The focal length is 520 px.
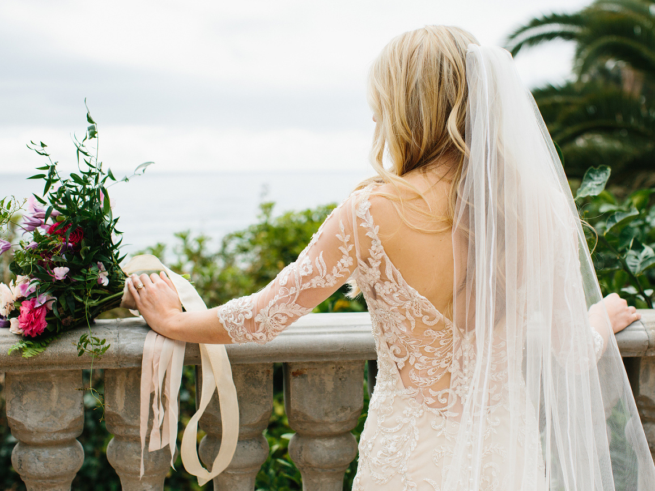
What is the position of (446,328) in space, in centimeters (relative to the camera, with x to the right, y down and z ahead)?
(30, 21, 131)

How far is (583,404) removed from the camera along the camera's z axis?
1275mm

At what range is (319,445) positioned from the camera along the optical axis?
1.57 metres

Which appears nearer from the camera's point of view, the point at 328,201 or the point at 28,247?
the point at 28,247

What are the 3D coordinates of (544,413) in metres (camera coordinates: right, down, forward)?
(0.54, 0.42, 1.29)

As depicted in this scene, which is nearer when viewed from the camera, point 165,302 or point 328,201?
point 165,302

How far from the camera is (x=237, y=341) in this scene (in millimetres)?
1333

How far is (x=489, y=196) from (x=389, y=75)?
1.27 feet

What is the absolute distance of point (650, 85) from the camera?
26.9 feet

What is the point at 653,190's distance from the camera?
7.59 feet

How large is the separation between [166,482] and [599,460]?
279 centimetres

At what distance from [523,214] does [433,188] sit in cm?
23

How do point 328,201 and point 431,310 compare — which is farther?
point 328,201

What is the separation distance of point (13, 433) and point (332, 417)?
891 millimetres

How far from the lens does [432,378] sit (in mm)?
1343

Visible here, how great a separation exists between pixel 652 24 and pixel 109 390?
783cm

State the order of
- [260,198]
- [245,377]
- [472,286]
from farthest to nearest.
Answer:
[260,198] → [245,377] → [472,286]

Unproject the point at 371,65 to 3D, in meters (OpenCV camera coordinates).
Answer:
(0.11, -0.46, 1.33)

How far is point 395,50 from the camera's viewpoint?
4.16 ft

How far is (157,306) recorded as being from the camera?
4.75 ft

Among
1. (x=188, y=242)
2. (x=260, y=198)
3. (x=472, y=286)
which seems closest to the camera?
(x=472, y=286)

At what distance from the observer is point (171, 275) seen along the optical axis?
1541 mm

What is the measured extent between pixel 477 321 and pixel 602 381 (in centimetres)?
41
